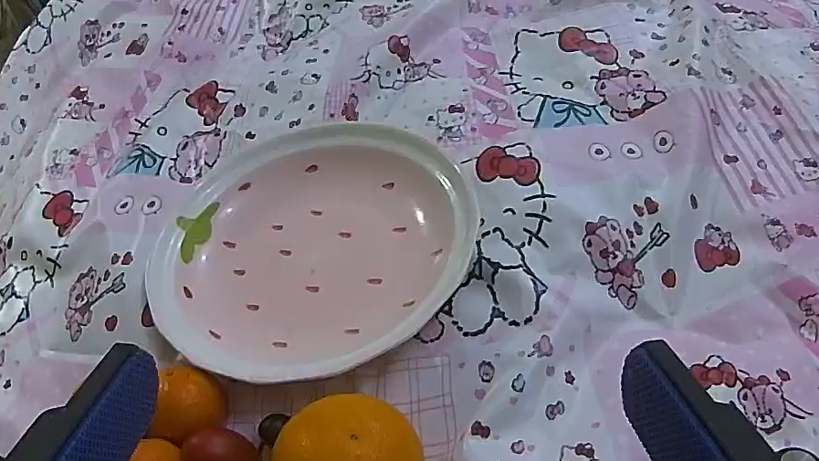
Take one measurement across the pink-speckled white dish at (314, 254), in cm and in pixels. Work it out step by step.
Real size ≈ 19.7 cm
Opposite edges: (150, 310), (474, 196)
Apparent size = sqrt((474 - 150)^2 + (310 - 196)^2) = 343 px
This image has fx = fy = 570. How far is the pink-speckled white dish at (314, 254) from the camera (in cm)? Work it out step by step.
Depth = focal length * real size / apparent size = 570 * 19.7 / 343 = 32.7 cm
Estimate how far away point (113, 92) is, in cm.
50.2
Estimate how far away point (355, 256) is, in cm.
33.5
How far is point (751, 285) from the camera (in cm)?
25.7
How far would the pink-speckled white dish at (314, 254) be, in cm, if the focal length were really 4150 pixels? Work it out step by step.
Depth = focal length * real size / apparent size = 4150 * 19.7 / 343 = 238.4 cm
